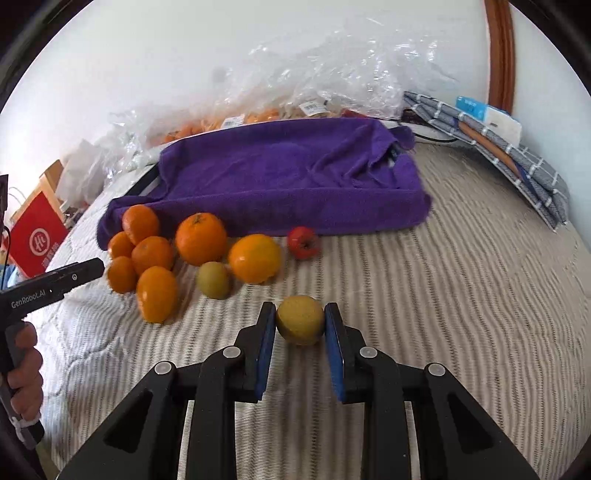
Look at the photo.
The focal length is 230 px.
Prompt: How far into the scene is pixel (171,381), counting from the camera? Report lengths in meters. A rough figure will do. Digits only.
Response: 0.06

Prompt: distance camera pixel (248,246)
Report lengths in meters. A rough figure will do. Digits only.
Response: 0.14

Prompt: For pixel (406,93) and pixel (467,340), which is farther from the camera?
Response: pixel (406,93)

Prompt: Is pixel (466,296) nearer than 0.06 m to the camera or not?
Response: Nope.

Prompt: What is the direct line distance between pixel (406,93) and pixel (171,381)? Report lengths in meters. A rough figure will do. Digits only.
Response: 0.45

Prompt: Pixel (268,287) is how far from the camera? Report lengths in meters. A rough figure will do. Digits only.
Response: 0.15

